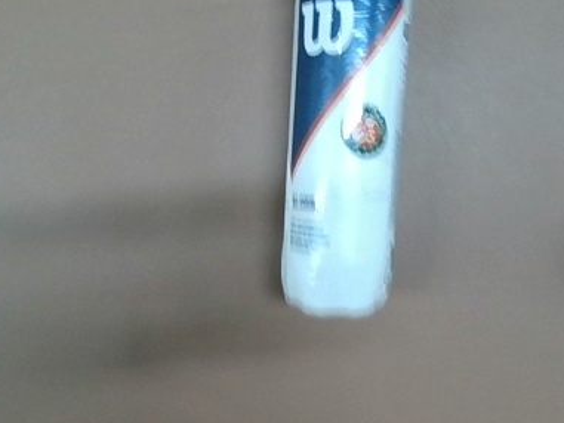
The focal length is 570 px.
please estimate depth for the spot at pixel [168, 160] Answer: 41.3 centimeters
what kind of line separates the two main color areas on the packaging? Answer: a diagonal red-orange stripe
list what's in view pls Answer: Just one wrapped tube-shaped item on a plain brownish-grey surface, with some soft shadows.
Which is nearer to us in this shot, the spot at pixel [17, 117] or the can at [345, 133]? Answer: the can at [345, 133]
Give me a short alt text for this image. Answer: A shiny packaged cylinder, partly out of frame, against a plain brownish surface.
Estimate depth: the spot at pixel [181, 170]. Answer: 41.4 centimeters
